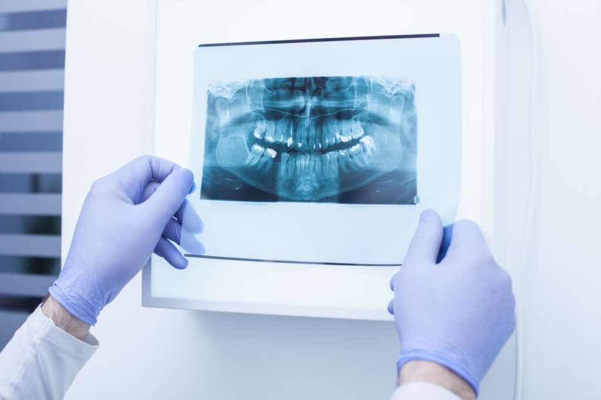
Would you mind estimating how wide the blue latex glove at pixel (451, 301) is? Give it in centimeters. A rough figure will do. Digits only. 10
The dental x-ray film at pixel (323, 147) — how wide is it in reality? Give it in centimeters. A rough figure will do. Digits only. 24
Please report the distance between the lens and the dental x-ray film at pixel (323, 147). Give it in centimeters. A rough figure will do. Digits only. 47
